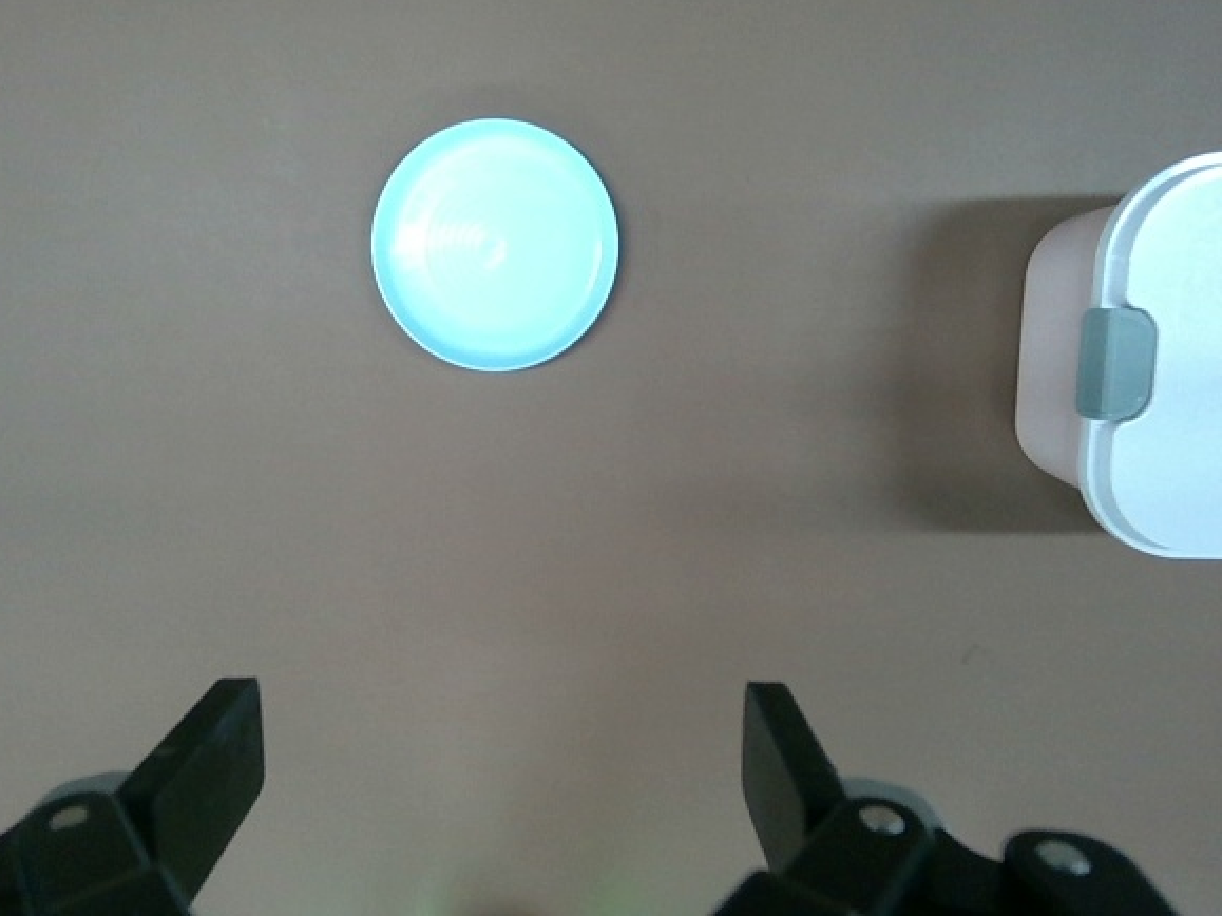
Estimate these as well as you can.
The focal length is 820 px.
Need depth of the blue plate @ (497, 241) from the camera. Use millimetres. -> 620 millimetres
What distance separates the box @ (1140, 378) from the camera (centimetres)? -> 46.9 centimetres
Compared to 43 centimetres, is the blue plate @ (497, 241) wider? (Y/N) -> N
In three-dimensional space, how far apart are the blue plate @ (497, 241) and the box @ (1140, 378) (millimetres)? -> 426 millimetres
